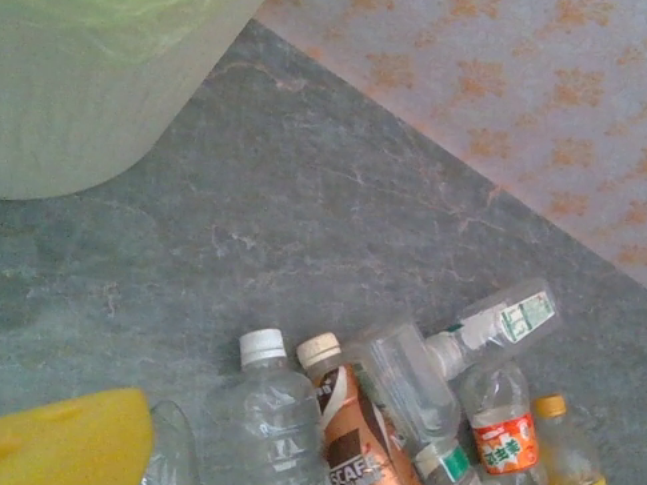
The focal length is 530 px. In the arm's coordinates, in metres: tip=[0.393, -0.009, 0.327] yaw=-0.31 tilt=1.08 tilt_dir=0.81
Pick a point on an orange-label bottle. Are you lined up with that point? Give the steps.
Orange-label bottle: pixel (507, 447)
Spot straight below the gripper: (86, 451)
Error right in the image ≈ 0.312 m
Error up in the image ≈ 0.009 m
Image right, in the arm's axes = (cos(yaw), sin(yaw)) = (cos(-0.31), sin(-0.31)) = (0.952, -0.305)
Image up, in the arm's axes = (-sin(yaw), cos(yaw)) = (0.305, 0.952)
Move = error right * image right + error up * image up = 0.312 * (0.952, -0.305) + 0.009 * (0.305, 0.952) = (0.300, -0.087) m
Target = tip + move = (0.393, -0.009) + (0.300, -0.087) = (0.693, -0.096) m
Distance to move = sqrt(0.300^2 + (-0.087)^2) = 0.312 m
Lined up (within 0.02 m)? 0.312 >= 0.02, so no
